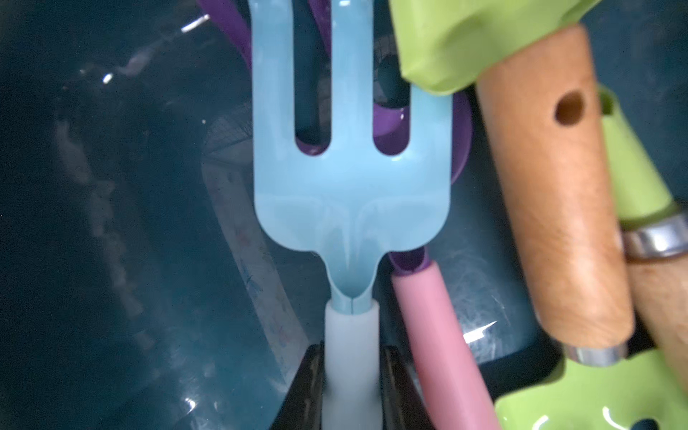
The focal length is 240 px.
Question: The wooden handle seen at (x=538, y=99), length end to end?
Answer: It measures roughly 7.6 cm.

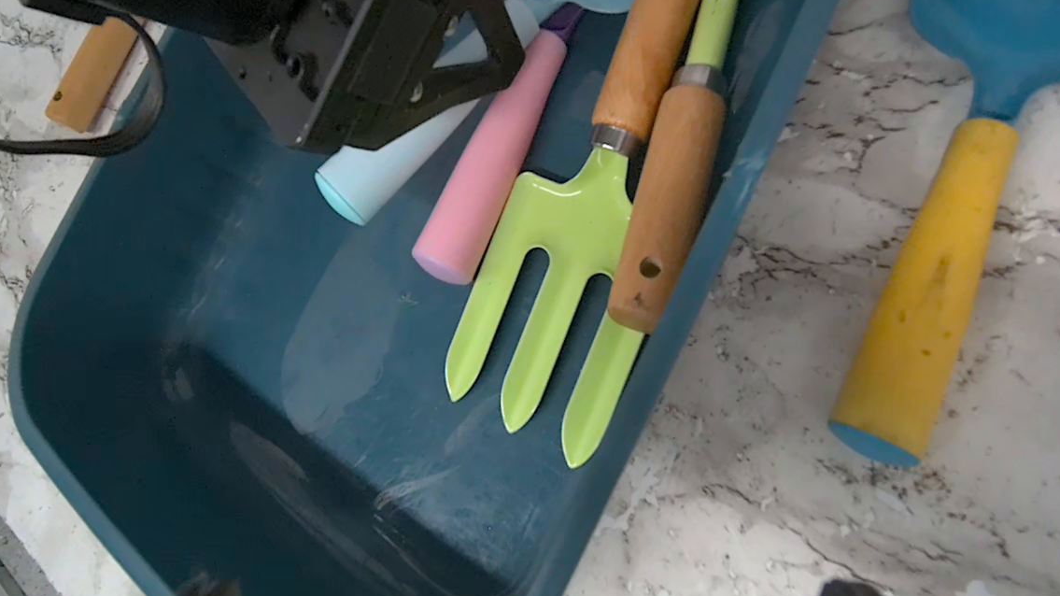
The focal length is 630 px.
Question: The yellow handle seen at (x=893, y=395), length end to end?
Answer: It measures roughly 10.3 cm.

